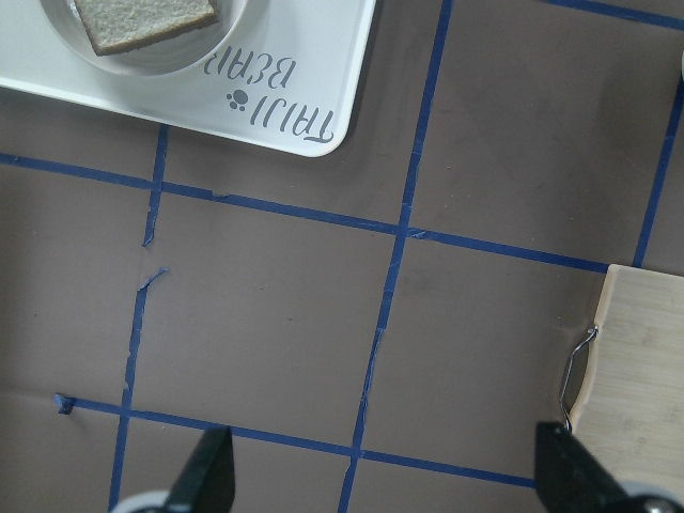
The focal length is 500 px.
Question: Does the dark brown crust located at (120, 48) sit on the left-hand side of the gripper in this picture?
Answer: Yes.

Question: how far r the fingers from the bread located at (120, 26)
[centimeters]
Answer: 42.7 cm, roughly.

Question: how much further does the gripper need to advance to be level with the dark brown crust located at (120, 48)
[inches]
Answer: Around 11.8 in forward.

